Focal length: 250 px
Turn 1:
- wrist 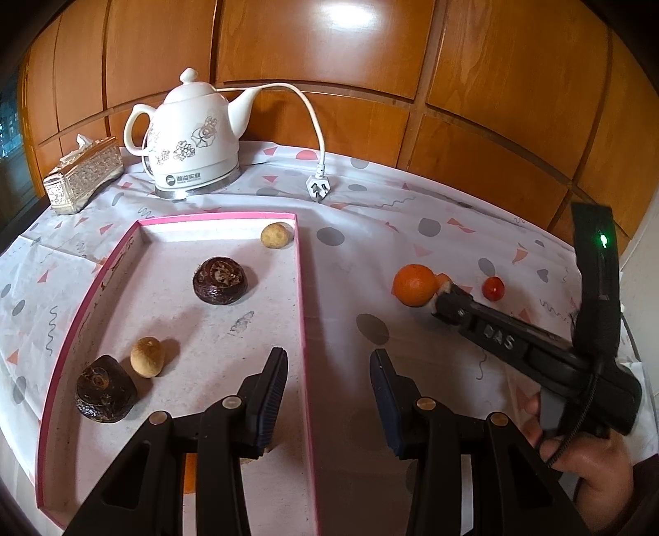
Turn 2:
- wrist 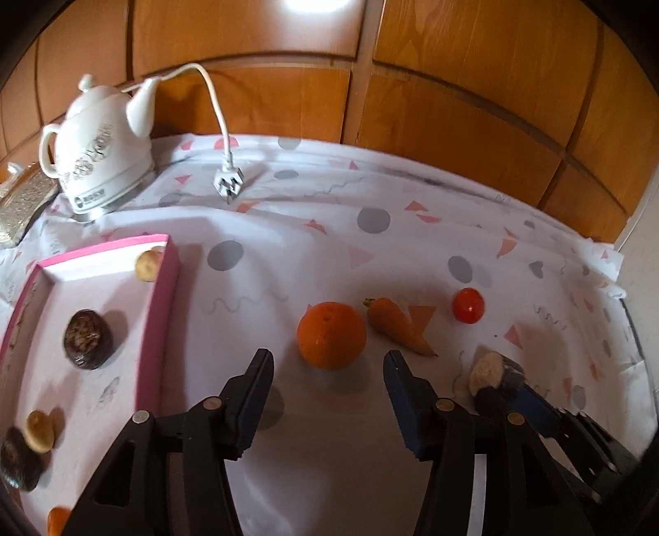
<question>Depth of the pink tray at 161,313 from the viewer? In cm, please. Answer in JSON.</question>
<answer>{"estimate_cm": 13.3}</answer>
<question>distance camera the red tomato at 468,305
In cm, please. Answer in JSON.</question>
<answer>{"estimate_cm": 17.6}</answer>
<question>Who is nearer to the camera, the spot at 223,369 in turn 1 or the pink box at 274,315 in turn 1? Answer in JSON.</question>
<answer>{"estimate": "spot at 223,369 in turn 1"}</answer>
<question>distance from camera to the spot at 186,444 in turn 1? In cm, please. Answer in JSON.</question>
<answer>{"estimate_cm": 6.3}</answer>
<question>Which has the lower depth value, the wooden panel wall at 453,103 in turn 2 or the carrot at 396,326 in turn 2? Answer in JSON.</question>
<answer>{"estimate": "carrot"}</answer>
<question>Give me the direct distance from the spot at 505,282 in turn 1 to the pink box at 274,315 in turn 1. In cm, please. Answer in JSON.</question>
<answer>{"estimate_cm": 29.8}</answer>
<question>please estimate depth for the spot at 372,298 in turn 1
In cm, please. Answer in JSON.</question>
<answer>{"estimate_cm": 22.0}</answer>
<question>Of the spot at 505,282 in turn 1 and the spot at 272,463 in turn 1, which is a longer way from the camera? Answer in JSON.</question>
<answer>{"estimate": "spot at 505,282 in turn 1"}</answer>
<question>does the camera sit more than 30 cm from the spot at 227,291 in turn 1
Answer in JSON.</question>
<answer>{"estimate": false}</answer>
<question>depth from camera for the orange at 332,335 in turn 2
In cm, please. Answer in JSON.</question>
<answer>{"estimate_cm": 12.9}</answer>
